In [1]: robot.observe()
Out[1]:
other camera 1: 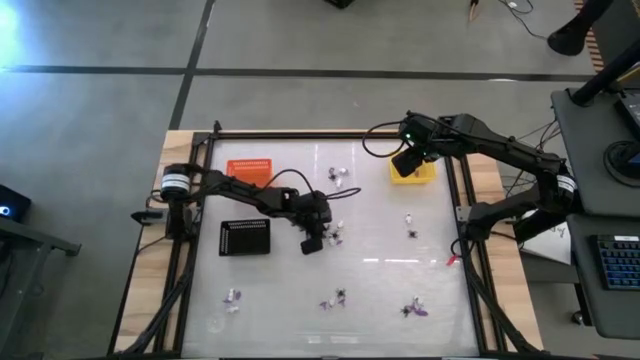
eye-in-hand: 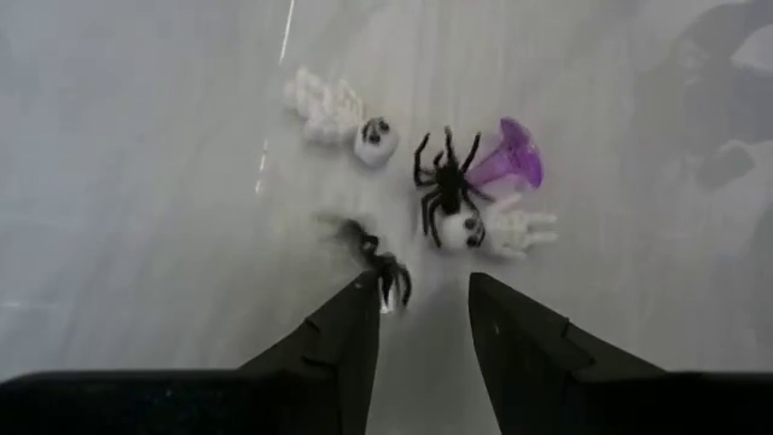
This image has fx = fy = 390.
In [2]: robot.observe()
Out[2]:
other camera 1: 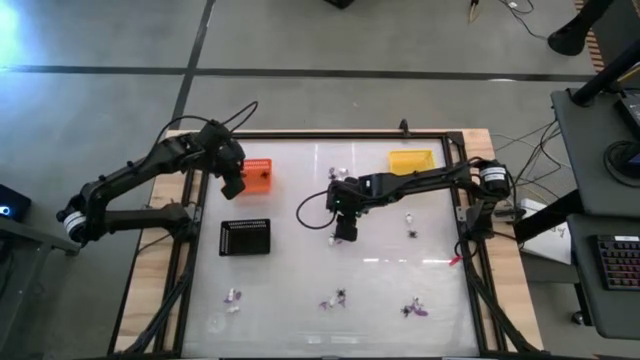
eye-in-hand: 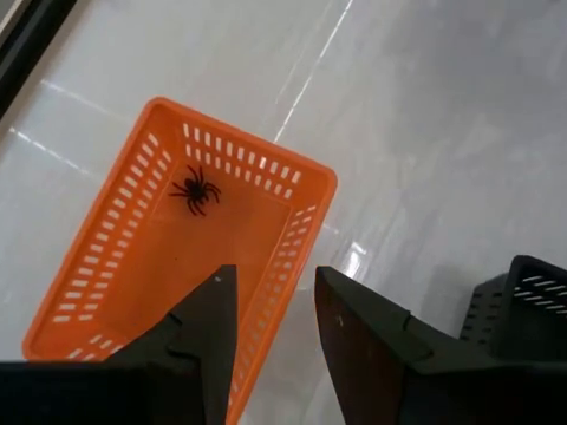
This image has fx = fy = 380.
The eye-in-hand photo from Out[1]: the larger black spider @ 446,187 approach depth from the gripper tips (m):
0.016
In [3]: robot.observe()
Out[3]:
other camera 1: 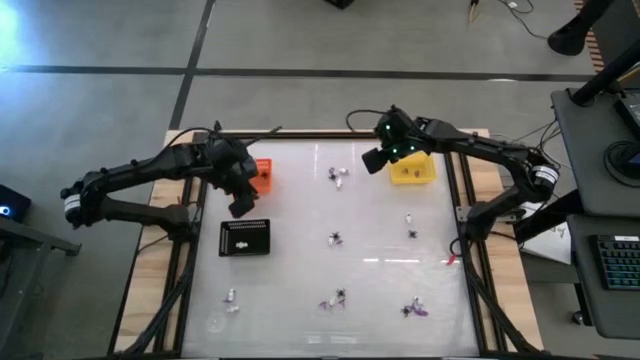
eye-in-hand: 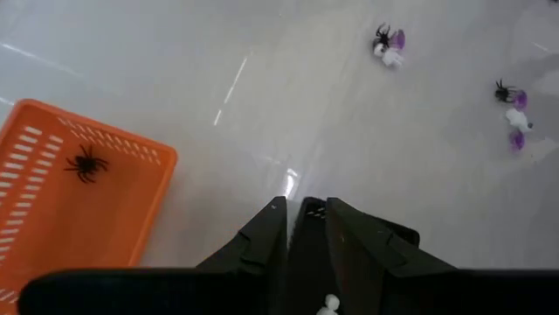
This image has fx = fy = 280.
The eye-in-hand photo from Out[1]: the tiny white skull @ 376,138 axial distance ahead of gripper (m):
0.017
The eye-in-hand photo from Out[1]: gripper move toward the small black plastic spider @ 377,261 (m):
0.014 to the left, then 0.007 up, then 0.003 forward
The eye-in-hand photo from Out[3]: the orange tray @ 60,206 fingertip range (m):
0.235
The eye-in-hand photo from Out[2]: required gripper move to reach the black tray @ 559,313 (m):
0.188 to the right, then 0.083 down, then 0.107 forward
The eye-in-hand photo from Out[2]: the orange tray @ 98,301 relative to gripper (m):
0.100 to the left, then 0.075 down, then 0.108 forward
